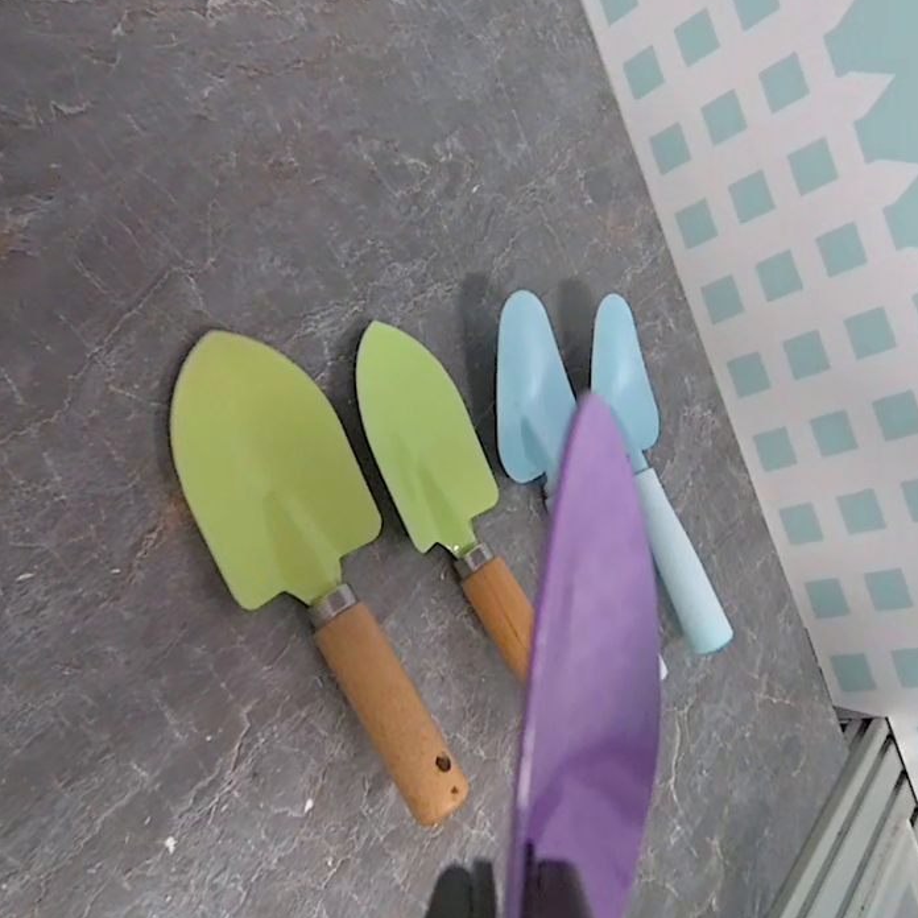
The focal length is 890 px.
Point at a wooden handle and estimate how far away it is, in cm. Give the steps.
Location: (356, 648)
Edges: (336, 614), (449, 812)
Size in pixels = sqrt((449 - 336)^2 + (812 - 614)^2) = 228 px
True size: about 8.0 cm
Distance = focal length * true size / size in pixels = 890 * 8.0 / 228 = 31.2 cm
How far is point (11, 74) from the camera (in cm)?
31.1
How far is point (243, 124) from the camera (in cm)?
38.4
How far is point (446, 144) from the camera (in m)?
0.485
